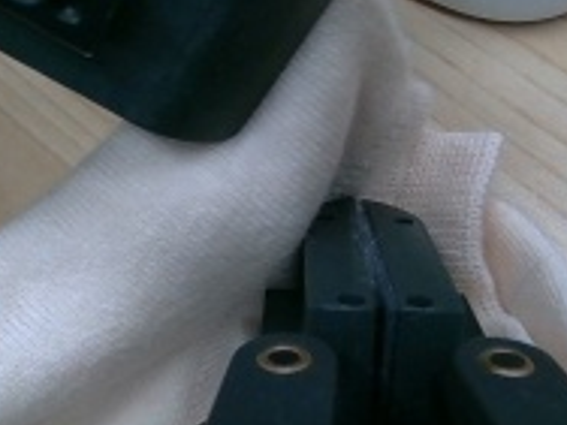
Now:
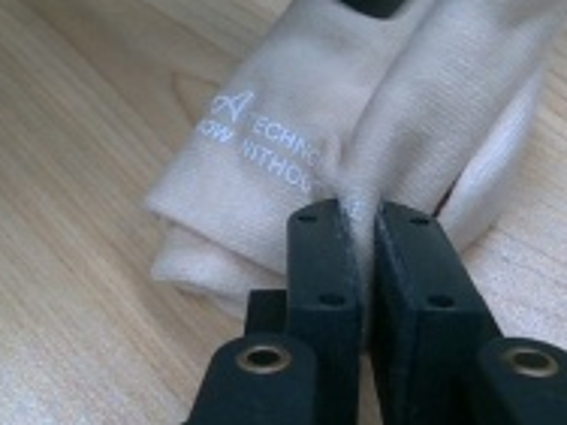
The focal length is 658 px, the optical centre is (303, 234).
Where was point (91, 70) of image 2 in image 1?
hidden
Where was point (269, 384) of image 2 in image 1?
on the gripper
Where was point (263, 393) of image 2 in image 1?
on the gripper
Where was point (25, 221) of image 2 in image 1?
out of view
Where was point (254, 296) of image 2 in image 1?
on the gripper
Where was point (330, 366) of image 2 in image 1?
on the gripper
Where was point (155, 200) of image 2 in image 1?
out of view
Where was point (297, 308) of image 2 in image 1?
on the gripper
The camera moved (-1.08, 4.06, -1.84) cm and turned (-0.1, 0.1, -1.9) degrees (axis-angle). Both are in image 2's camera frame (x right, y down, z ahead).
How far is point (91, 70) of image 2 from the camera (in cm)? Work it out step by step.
In image 1: hidden, so can't triangulate
Depth by eye ≈ 15.0 cm
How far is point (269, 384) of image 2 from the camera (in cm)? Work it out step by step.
In image 1: it moves with the camera, so can't triangulate
Depth by eye ≈ 6.5 cm
